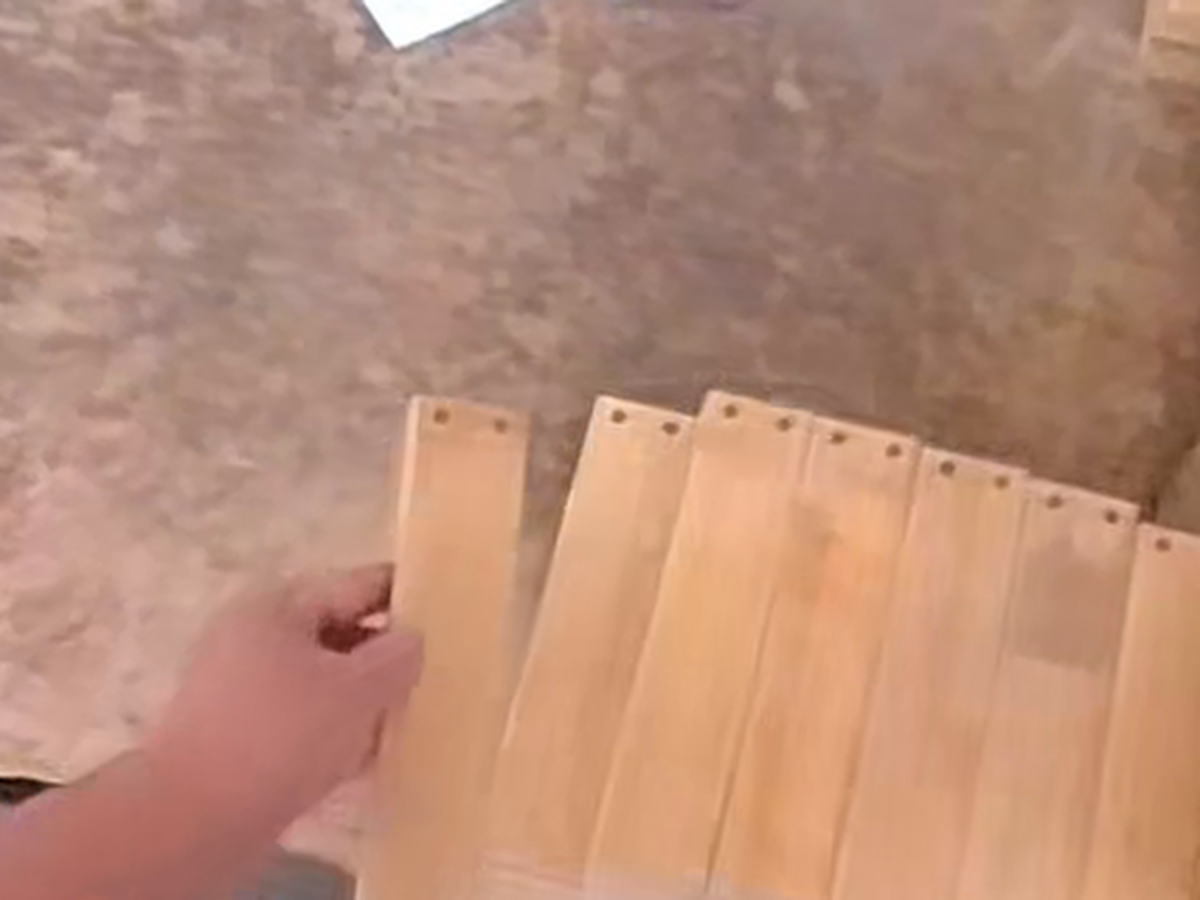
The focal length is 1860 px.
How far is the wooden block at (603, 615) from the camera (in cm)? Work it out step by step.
Edge pixels: (648, 405), (523, 875)
True span ≈ 18.3 cm
Span in pixels = √((648 - 523)² + (875 - 405)²) = 486 px
Depth = focal length · true span / span in pixels = 1860 · 18.3 / 486 = 70.0 cm
